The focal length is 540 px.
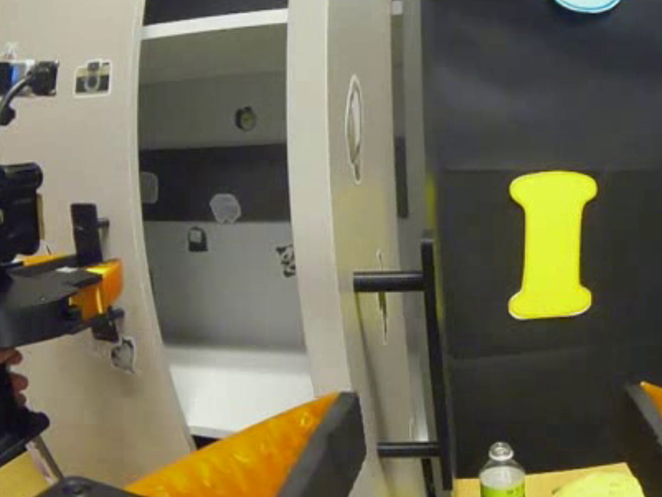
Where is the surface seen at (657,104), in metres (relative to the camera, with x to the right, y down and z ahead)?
(0.693, -0.339, 0.938)

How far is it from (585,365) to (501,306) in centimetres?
26.6

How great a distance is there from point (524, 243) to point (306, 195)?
884 millimetres

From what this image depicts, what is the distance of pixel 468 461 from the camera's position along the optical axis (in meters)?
1.086

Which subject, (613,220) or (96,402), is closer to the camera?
(96,402)

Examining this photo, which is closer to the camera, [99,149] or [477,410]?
[99,149]

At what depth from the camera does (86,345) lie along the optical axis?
506 mm

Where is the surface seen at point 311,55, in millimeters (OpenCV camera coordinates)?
(-10, -81, 188)

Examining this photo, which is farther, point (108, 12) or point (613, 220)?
point (613, 220)

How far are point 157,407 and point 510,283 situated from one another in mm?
737

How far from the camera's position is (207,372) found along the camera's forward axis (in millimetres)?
724

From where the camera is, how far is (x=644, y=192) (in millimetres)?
973

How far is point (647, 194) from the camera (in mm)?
974

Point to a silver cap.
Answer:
(501, 451)

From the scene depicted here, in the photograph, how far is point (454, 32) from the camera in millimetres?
918

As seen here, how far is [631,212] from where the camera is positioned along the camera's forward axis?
0.981 m

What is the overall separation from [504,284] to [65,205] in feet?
2.666

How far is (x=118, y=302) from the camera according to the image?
1.632 ft
